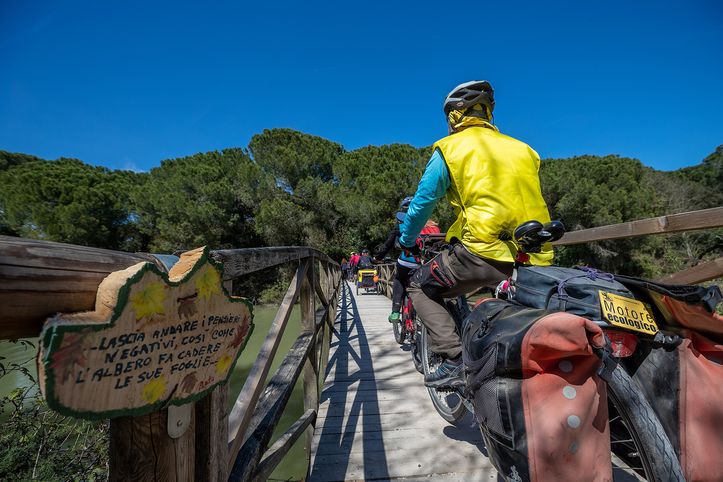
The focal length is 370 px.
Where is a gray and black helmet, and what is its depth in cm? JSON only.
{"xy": [470, 96], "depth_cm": 168.7}
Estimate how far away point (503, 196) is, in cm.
147.0
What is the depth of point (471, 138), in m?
1.541
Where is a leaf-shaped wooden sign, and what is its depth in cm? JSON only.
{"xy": [145, 341], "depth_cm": 61.2}
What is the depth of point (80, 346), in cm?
54.5
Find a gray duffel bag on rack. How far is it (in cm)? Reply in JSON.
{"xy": [566, 289], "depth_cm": 115.9}
